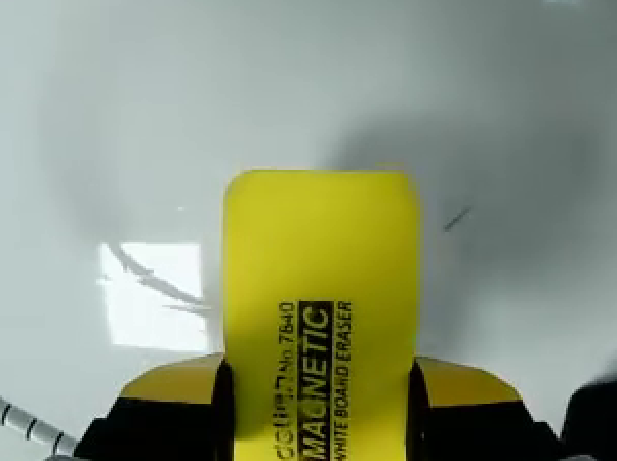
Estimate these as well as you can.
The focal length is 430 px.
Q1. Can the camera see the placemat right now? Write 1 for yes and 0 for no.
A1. 0

